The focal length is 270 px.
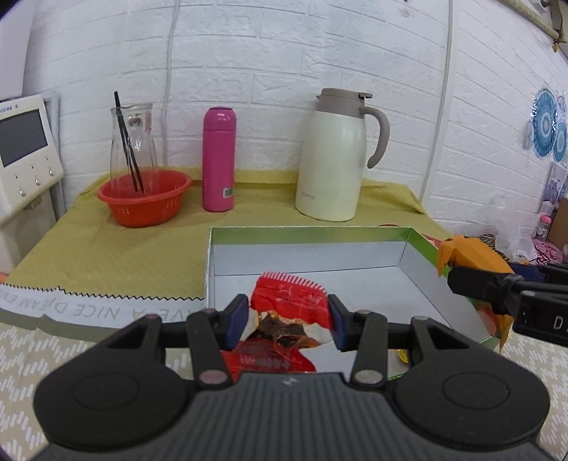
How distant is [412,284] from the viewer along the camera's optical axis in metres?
0.35

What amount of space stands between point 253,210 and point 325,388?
49.0cm

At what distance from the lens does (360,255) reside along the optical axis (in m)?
0.36

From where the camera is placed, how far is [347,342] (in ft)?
0.33

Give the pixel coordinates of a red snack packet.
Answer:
(289,301)

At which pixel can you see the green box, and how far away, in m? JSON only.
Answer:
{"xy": [419, 244], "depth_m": 0.344}

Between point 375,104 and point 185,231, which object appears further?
point 375,104

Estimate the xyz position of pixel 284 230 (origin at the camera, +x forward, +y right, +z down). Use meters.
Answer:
(0.313, -0.010, -0.006)

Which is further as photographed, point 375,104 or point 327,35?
point 375,104

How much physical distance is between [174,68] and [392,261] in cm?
55.2

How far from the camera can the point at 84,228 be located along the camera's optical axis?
0.37 metres

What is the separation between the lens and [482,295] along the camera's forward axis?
0.12m

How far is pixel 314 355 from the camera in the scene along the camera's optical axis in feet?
0.77

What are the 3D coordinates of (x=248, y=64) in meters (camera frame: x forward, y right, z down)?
(0.456, -0.091, -0.354)

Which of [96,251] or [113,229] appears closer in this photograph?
[96,251]

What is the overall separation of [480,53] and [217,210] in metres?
0.87

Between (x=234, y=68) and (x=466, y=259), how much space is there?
529 millimetres

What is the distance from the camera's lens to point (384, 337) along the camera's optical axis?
79mm

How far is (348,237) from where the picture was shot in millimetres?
340
